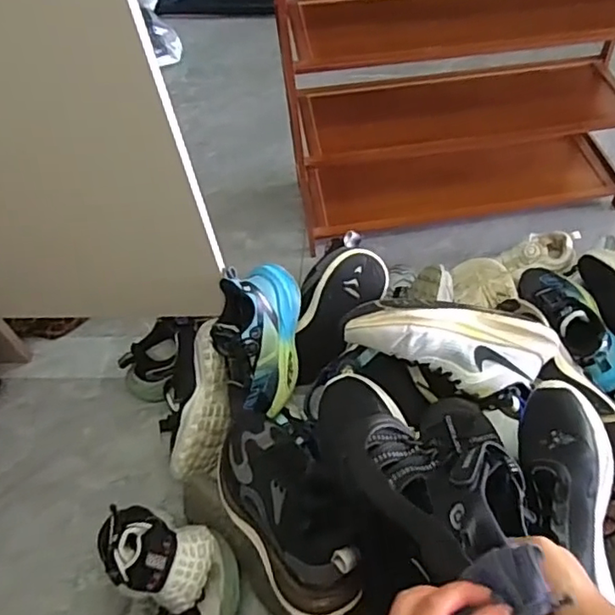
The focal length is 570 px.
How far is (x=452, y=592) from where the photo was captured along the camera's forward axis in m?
0.381

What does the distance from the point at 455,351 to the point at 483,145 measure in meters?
0.594

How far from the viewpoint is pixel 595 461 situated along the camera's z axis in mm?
611

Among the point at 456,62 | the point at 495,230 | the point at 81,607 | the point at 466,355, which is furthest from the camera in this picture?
the point at 456,62

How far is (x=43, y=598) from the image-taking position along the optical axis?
831 millimetres

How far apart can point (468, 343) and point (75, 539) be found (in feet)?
1.969

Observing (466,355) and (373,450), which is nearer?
(373,450)

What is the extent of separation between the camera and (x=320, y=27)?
925 millimetres

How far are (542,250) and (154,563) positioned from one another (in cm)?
76.6

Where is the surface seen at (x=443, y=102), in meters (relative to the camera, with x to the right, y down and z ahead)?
(0.270, -0.408, 1.081)

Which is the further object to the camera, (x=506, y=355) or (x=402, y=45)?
(x=402, y=45)

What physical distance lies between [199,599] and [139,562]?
0.083 m

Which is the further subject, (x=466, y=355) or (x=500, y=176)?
(x=500, y=176)

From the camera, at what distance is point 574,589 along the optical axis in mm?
401

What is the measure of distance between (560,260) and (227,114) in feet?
2.804

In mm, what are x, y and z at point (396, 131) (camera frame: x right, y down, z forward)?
(179, -350, 1094)

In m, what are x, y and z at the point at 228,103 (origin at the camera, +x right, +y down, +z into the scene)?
(-0.187, -0.503, 1.405)

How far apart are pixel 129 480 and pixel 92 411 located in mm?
147

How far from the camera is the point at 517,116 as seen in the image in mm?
1082

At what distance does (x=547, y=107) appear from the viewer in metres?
1.065

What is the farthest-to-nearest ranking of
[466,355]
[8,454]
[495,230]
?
[495,230]
[8,454]
[466,355]

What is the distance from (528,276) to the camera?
0.925 metres

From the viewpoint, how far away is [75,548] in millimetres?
851
